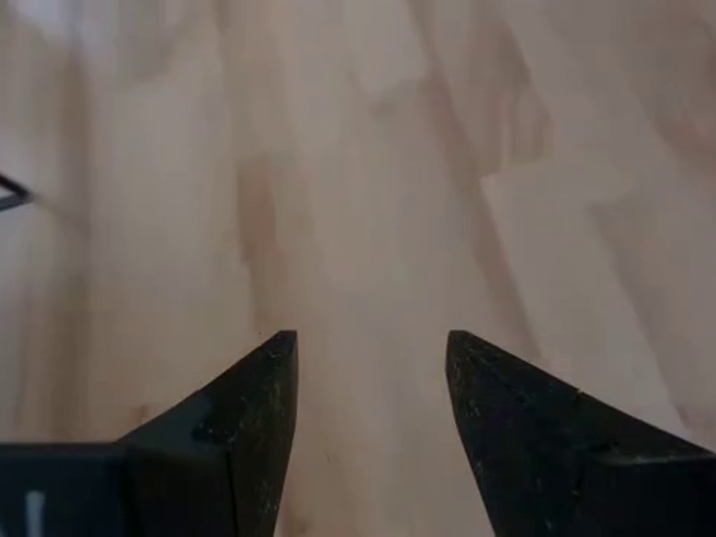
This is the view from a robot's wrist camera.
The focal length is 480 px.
| additional distance the surface at column 99, row 81 beyond the surface at column 123, row 290 | 3 in |
| the surface at column 306, row 78 camera range | 13 in |
| depth order the surface at column 249, row 146 vs the surface at column 367, row 393 - farther | the surface at column 249, row 146 |
| distance camera to the surface at column 293, row 32 | 14 in |
| estimated depth of the surface at column 707, row 402 | 8 in |
